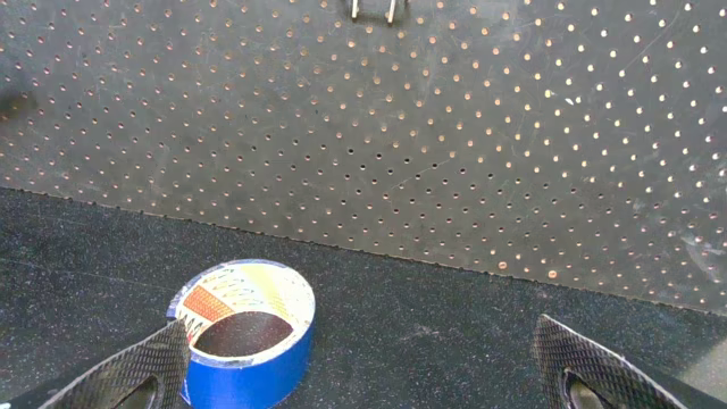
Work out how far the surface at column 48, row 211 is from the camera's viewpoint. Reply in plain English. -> That's 14.6 inches.
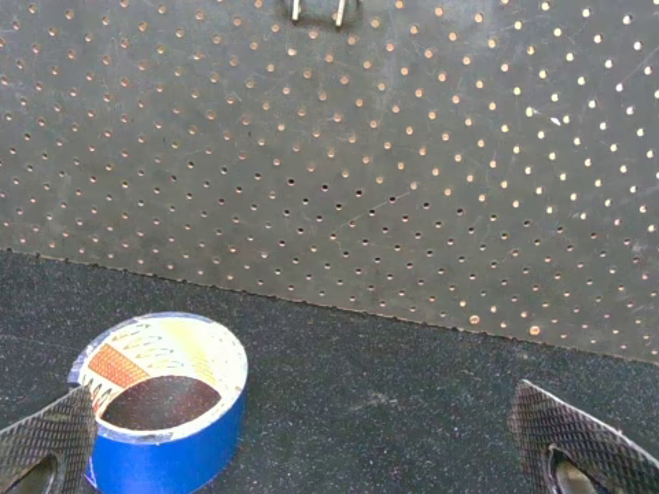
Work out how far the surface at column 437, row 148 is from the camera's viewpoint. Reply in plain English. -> That's 12.6 inches.
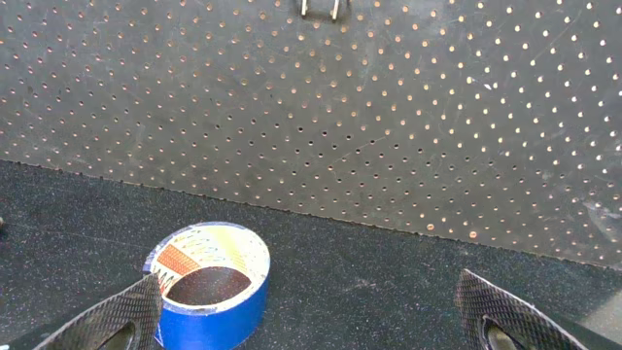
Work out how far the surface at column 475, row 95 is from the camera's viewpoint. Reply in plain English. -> That's 11.9 inches.
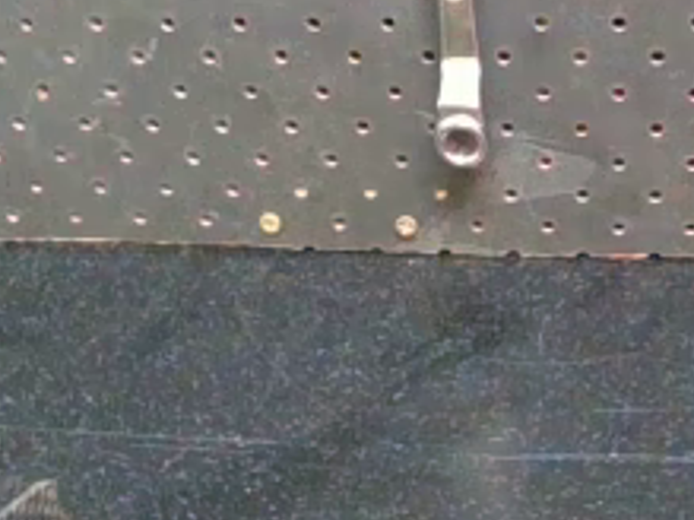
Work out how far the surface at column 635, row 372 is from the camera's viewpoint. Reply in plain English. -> That's 12.8 inches.
